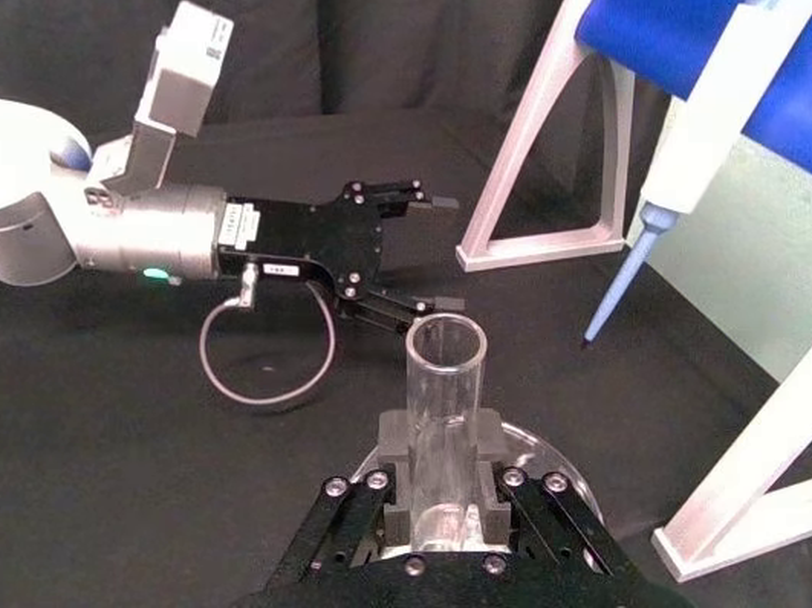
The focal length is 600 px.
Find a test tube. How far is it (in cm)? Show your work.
Location: (447, 344)
Endpoints: (409, 432), (476, 432)
Span in pixels = 476 - 409 = 67 px
Physical span ≈ 1.6 cm
Depth = focal length * physical span / span in pixels = 600 * 1.6 / 67 = 14.3 cm
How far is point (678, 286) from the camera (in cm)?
91.8
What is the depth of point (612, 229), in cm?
56.0
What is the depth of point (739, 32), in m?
0.27
